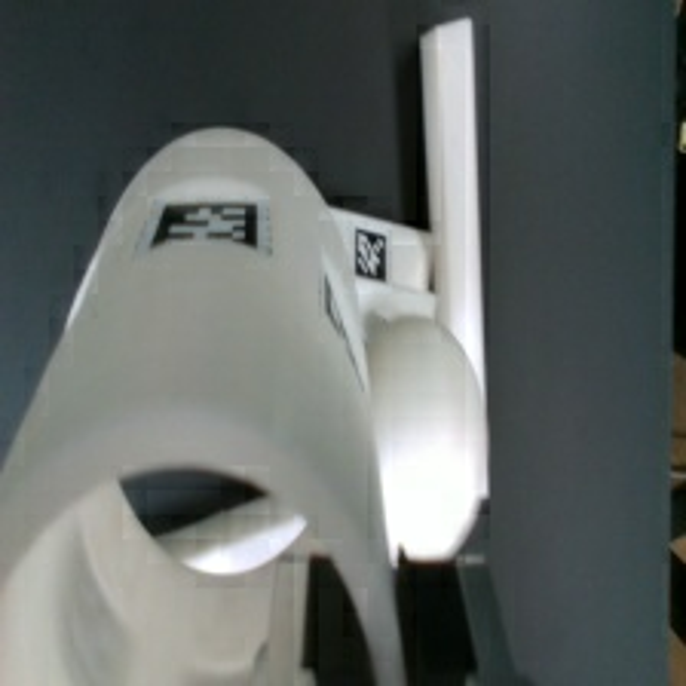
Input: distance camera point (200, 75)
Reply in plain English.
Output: Point (200, 75) has a depth from the camera of 28.2 cm.
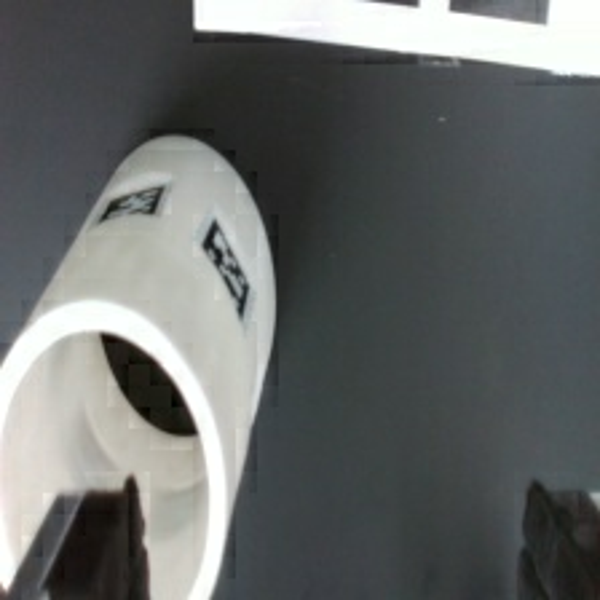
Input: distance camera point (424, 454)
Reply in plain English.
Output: Point (424, 454) has a depth from the camera of 22.9 cm.
